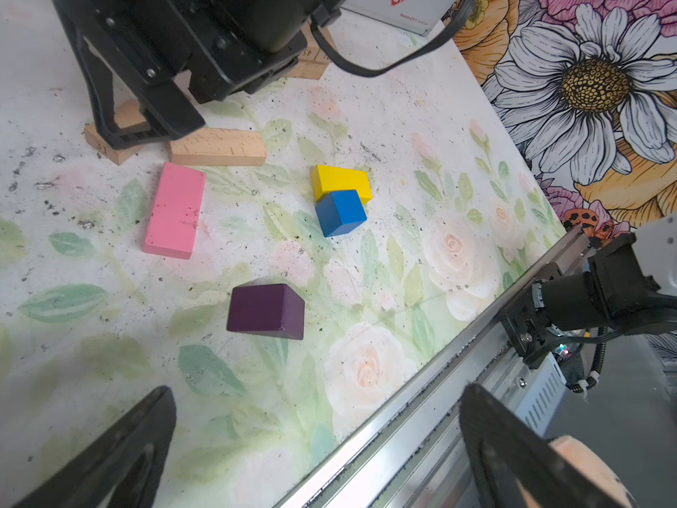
* **forward reach from fingertips to the tower at (313, 60) (cm):** 29.8
